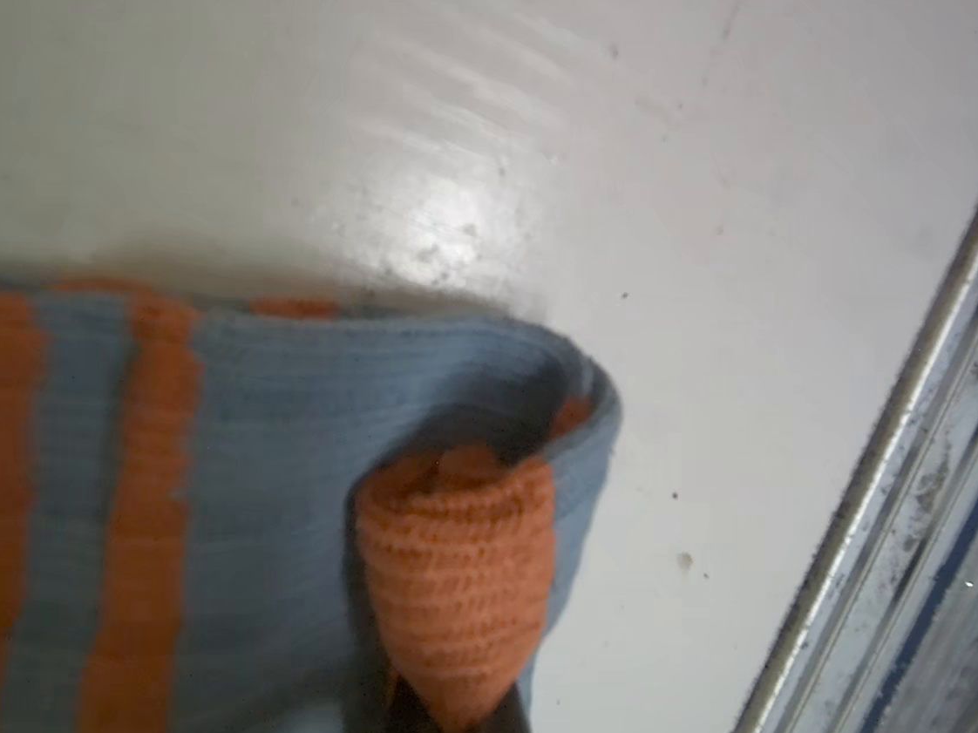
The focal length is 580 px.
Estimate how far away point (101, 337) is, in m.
0.063
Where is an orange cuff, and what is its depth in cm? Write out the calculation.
Location: (454, 572)
Opposite edges: (367, 590), (551, 590)
Apparent size = 551 - 367 = 184 px
Real size ≈ 2.4 cm
Distance = focal length * real size / apparent size = 580 * 2.4 / 184 = 7.6 cm
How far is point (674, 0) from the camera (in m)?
0.085
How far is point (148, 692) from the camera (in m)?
0.074
